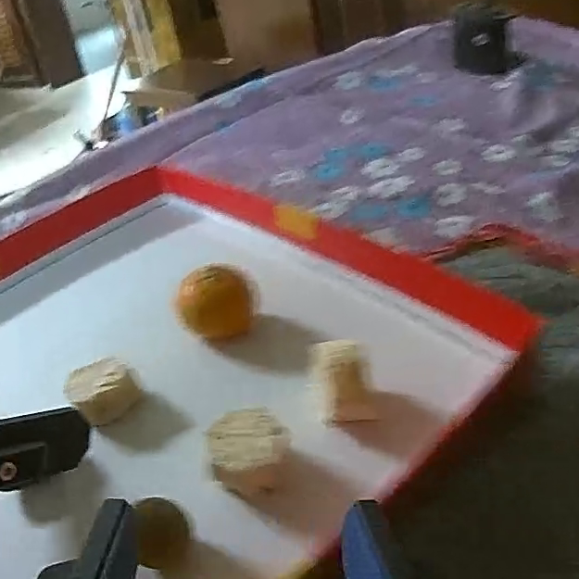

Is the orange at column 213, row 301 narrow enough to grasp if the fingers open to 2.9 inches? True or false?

True

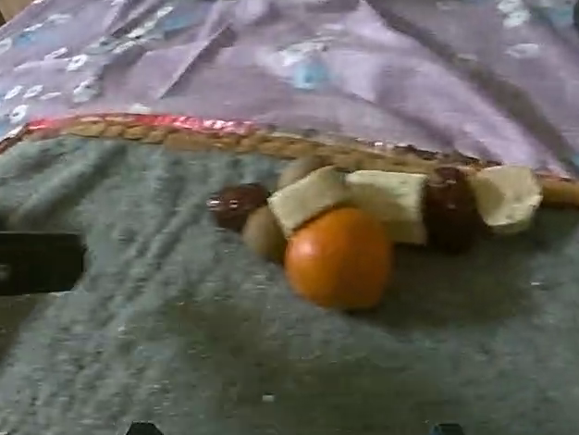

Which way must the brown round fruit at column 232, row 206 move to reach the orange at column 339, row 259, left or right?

right

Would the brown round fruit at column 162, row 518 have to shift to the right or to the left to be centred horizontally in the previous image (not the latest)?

right

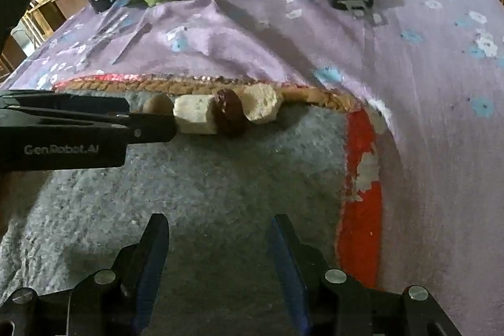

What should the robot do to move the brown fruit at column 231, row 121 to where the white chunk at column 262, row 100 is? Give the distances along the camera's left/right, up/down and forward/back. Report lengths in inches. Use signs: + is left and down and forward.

[-0.7, -0.5, -0.2]

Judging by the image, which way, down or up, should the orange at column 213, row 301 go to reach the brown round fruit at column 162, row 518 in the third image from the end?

down

